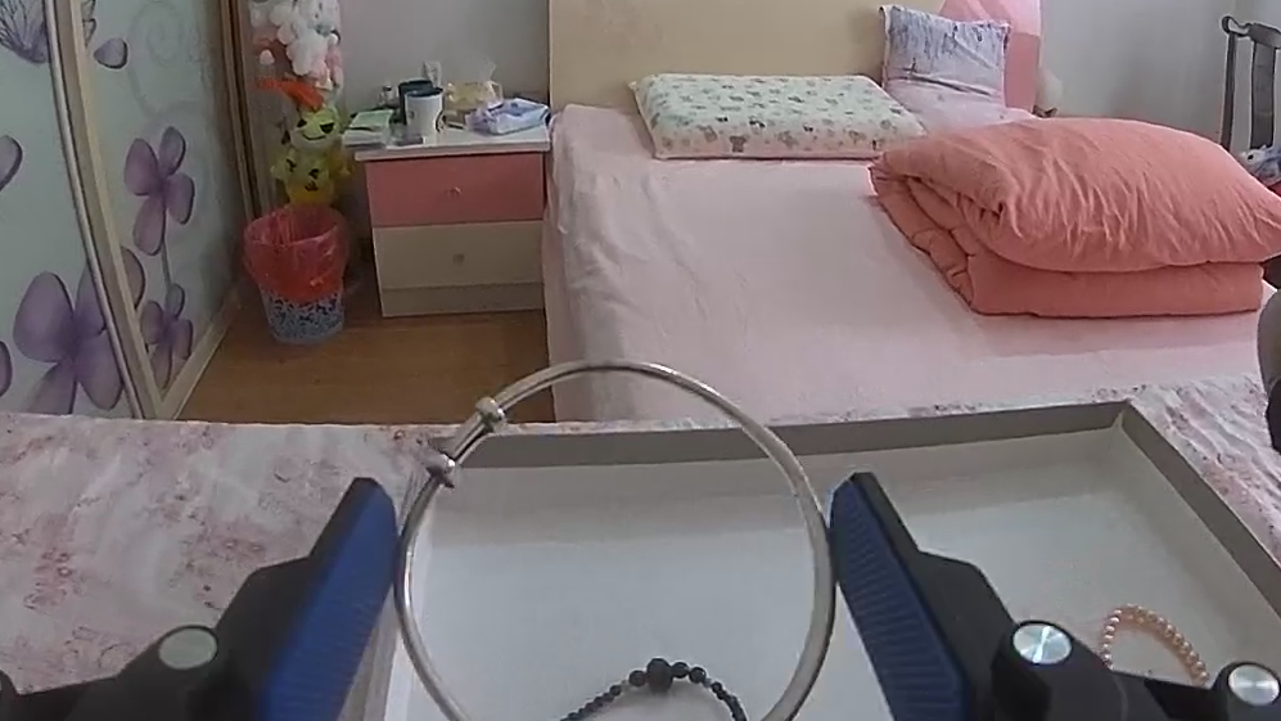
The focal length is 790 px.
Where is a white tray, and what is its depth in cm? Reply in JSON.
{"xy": [580, 555], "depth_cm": 29.0}
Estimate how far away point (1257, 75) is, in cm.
186.5
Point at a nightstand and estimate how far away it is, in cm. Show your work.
Position in the image: (459, 207)
Edge pixels: (450, 130), (460, 311)
Size in the image = sqrt((460 - 450)^2 + (311 - 130)^2) = 181 px
Real size: about 46.4 cm
Distance = focal length * real size / size in the image = 790 * 46.4 / 181 = 202.5 cm
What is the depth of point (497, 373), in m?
1.778
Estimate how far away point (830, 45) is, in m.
2.102
